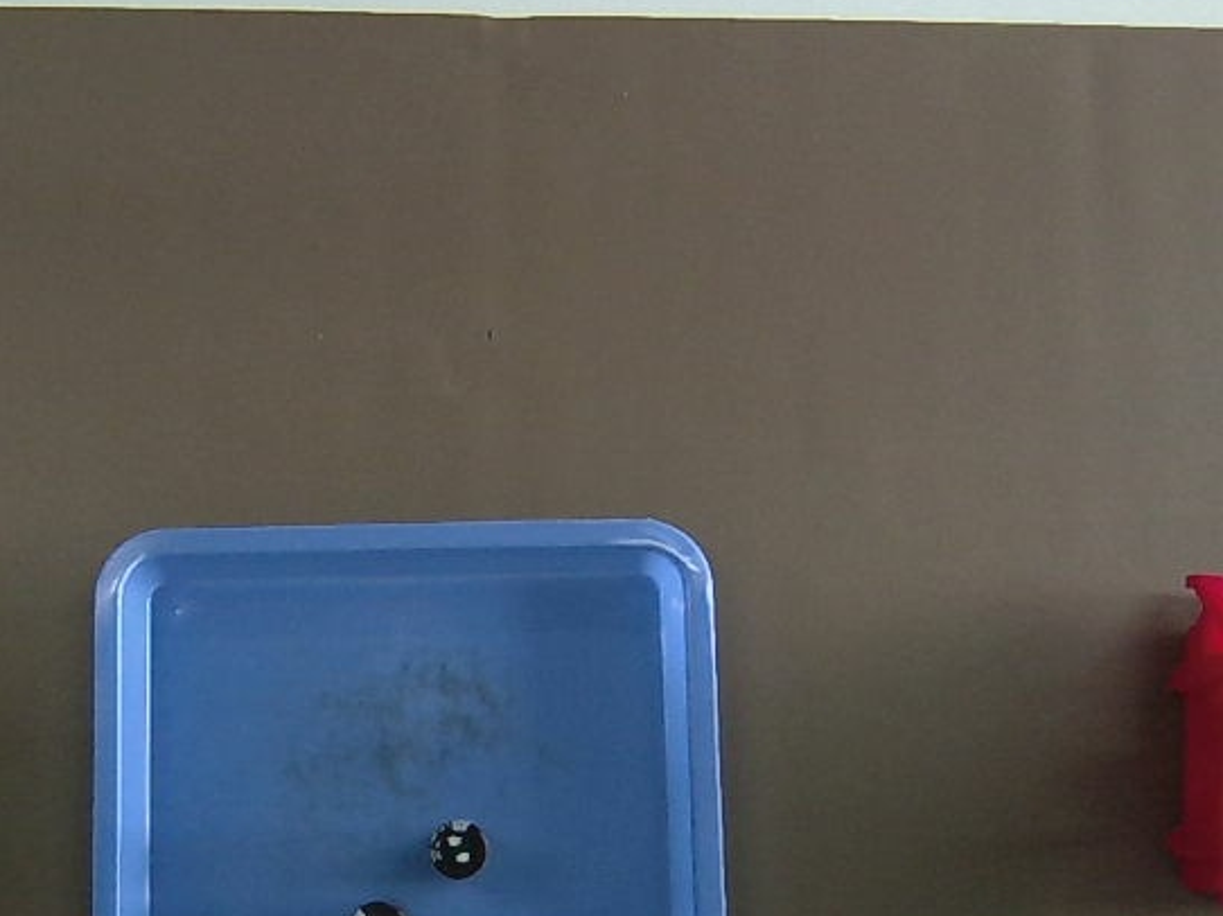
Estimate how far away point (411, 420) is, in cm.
87.7
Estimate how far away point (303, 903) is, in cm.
84.3
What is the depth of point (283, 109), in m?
0.890
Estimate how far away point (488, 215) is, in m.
0.886
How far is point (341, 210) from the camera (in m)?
0.886
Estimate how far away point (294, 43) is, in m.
0.890
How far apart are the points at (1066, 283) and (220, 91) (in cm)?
49.6
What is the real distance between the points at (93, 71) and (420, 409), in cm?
27.3
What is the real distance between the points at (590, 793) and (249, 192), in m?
0.393
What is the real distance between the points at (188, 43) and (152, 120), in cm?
4.9
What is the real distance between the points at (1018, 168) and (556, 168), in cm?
26.6
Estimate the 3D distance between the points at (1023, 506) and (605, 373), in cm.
24.7
